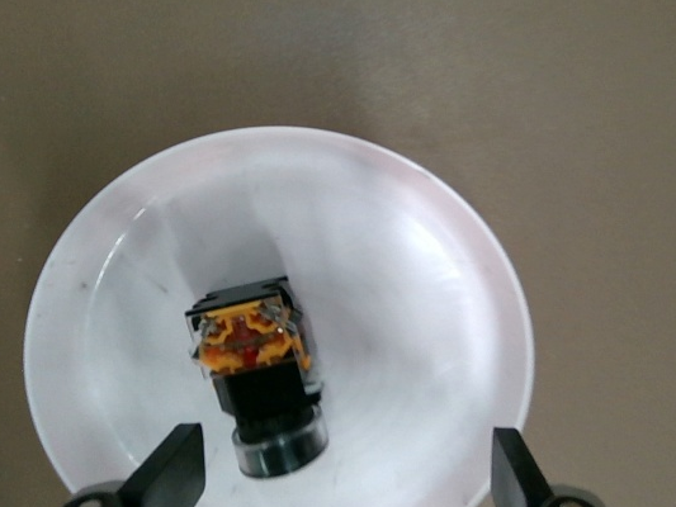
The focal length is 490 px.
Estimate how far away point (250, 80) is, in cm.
17.3
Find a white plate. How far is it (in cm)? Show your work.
Position in the image: (405, 284)
Endpoints: (26, 344), (532, 344)
Apparent size = 532 - 26 = 506 px
Actual size ≈ 18.4 cm
Depth = focal length · actual size / apparent size = 490 · 18.4 / 506 = 17.8 cm
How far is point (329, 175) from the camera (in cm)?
17.6
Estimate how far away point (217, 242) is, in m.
0.181
